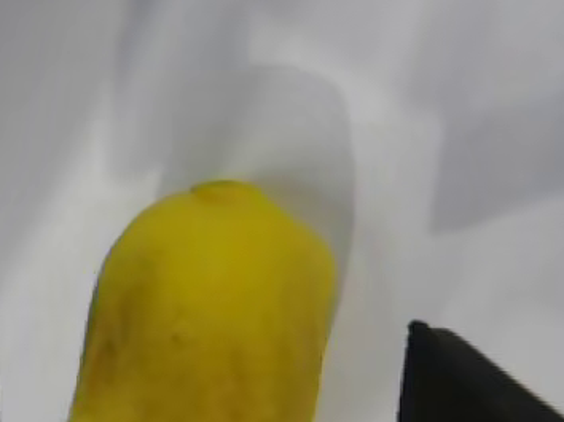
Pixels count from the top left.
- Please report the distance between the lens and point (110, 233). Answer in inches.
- 6.8 in from the camera.
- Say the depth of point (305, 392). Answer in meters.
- Around 0.139 m.
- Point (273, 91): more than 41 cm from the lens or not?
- no
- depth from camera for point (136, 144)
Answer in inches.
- It's 6.8 in away.
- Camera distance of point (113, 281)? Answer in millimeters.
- About 138 mm from the camera.
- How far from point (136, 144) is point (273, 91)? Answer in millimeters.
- Roughly 33 mm.
